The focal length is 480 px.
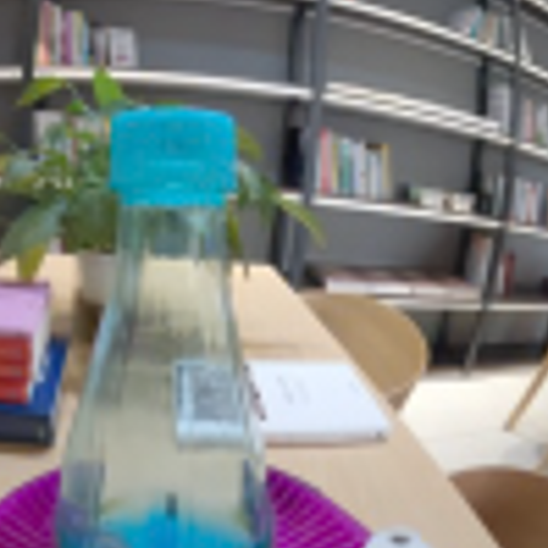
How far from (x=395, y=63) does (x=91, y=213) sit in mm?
2028

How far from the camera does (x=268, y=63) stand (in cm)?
197.9

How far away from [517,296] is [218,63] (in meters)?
1.969

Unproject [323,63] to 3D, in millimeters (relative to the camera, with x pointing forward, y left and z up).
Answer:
(1710, -221, 785)

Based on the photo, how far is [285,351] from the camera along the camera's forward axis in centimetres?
70.8

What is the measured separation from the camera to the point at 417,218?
7.806 ft

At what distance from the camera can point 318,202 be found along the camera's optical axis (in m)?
1.902

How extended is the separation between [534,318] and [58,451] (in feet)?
10.226

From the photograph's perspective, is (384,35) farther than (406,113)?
Yes

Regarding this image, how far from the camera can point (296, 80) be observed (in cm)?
199.0

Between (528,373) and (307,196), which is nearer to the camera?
(307,196)

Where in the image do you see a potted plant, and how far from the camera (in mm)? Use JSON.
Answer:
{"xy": [63, 168], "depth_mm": 539}

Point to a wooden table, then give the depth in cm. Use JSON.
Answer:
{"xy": [362, 473], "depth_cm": 46.0}

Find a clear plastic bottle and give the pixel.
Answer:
(168,434)

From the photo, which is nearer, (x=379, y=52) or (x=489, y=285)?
(x=379, y=52)

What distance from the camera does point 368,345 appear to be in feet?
3.250

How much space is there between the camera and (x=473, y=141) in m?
2.329

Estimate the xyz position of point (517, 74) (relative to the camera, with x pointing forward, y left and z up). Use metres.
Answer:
(1.958, -1.238, 0.923)

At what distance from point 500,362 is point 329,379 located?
232.8 cm

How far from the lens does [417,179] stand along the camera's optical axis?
230.6 centimetres
